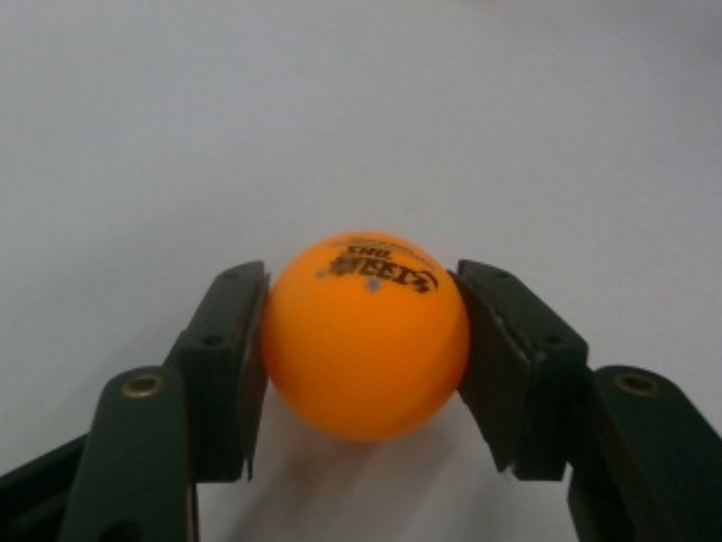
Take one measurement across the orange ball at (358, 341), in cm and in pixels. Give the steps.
Actual size ~ 3.6 cm
Endpoints: (292, 408), (436, 264)
Apparent size = sqrt((436 - 292)**2 + (408 - 264)**2) = 204 px
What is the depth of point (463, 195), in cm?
16.9
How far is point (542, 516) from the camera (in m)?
0.11
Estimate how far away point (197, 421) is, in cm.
7.1
